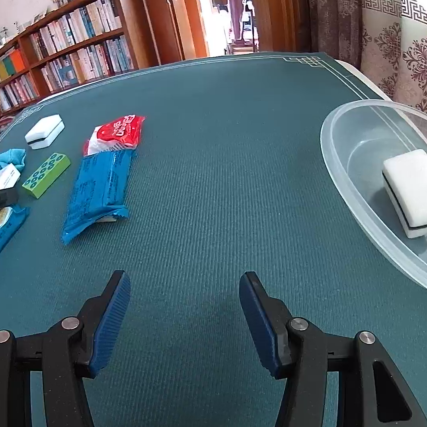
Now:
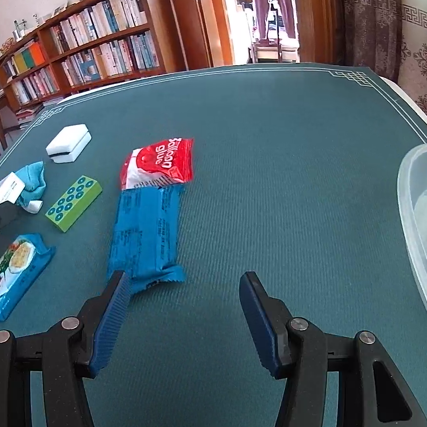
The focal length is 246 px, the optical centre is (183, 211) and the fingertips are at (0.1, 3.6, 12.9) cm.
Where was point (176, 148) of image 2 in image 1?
[129, 121]
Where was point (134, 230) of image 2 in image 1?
[89, 182]
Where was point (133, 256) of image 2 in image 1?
[86, 199]
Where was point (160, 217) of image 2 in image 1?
[110, 169]
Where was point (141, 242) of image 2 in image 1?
[94, 189]
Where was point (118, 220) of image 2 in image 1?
[78, 177]
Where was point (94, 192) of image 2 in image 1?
[63, 164]
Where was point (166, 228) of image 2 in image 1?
[115, 177]
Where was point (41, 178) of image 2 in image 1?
[20, 160]
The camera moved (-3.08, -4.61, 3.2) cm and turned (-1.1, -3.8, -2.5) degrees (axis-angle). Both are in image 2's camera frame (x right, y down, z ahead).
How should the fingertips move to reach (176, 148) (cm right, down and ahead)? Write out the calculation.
Same point in image 1: (129, 121)
Lens distortion: too large to triangulate
Depth: about 21.5 cm
Right of the camera: about -0.7 cm
Down from the camera: about -5.7 cm
From the fingertips = (right, down, depth) - fingertips = (-0.7, -5.7, 21.5) - (0.1, 3.6, 12.9) = (-0.8, -9.3, 8.6) cm
Between the fingers? no
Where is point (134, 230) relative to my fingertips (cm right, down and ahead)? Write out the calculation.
Same point in image 1: (89, 182)
Lens distortion: small
Corrected for the turn = (89, 182) rotated by (1.1, 3.8, 2.5) degrees = (108, 174)
Shift in y = 174 - 230 = -56 px
Pixels from centre = 174 - 211 = -37 px
Depth = (focal length * move down - pixels from centre * move ahead) / shift = (246 * (-4.61) - (-37) * 3.2) / (-56) = (-1134.06 - (-118.4)) / (-56) = -1015.66 / (-56) = 18.1 cm
Right of the camera = (x - centre x) * depth / focal length = (134 - 183) * 18.1 / 246 = -3.6 cm
Down from the camera = (y - centre y) * depth / focal length = (230 - 211) * 18.1 / 246 = 1.4 cm
From the fingertips = (right, down, depth) - fingertips = (-3.6, 1.4, 18.1) - (0.1, 3.6, 12.9) = (-3.7, -2.2, 5.2) cm
Between the fingers? no
